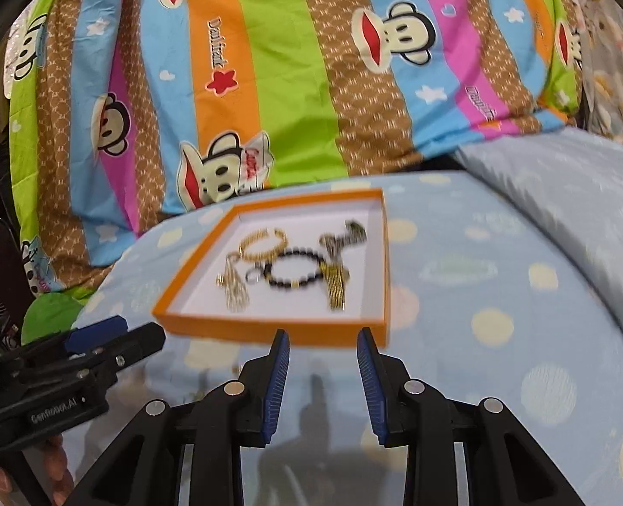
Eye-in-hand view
Would you say the striped cartoon-monkey quilt seen at (278, 91) or pixel (297, 198) is farther from the camera? Answer in JSON. Answer: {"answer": "striped cartoon-monkey quilt seen at (278, 91)"}
